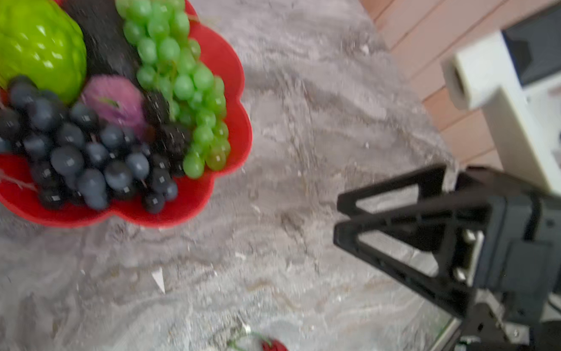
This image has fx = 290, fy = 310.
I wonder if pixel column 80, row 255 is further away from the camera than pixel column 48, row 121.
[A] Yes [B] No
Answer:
A
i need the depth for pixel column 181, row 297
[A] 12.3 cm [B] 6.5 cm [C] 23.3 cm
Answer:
C
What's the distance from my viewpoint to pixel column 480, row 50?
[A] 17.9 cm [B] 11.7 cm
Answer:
A
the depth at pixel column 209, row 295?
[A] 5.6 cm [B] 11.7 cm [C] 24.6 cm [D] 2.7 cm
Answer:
C
